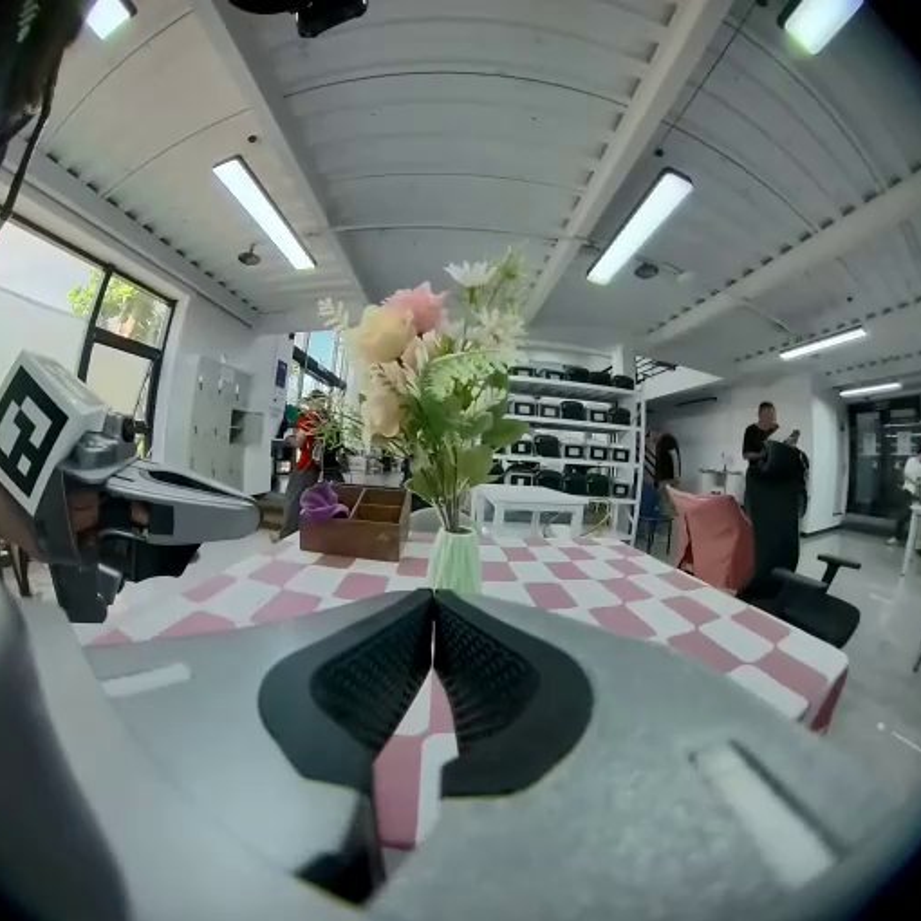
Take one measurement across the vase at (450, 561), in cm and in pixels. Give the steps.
Physical size ≈ 4.5 cm
Endpoints: (430, 561), (479, 561)
Size in pixels = 479 - 430 = 49 px
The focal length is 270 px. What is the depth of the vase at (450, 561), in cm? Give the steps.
Distance from the camera = focal length × physical size / size in pixels = 270 × 4.5 / 49 = 24.8 cm
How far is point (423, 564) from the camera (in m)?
0.467
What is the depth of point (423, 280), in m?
2.720
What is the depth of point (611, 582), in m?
0.393
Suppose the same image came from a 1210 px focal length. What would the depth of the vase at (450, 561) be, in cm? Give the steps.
Distance from the camera = focal length × physical size / size in pixels = 1210 × 4.5 / 49 = 111.1 cm
